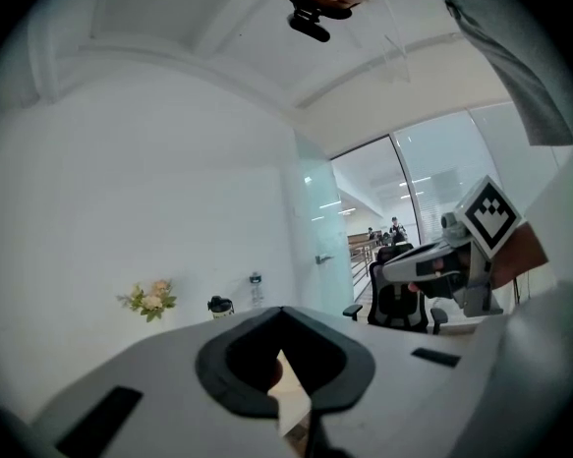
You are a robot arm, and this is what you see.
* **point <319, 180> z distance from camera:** 176 centimetres
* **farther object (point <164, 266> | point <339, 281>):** Point <339, 281>
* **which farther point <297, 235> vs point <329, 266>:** Point <329, 266>
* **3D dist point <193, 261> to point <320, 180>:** 164 centimetres
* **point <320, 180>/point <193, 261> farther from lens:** Point <320, 180>
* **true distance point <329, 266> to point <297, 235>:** 53 centimetres
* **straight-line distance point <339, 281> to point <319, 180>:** 122 centimetres
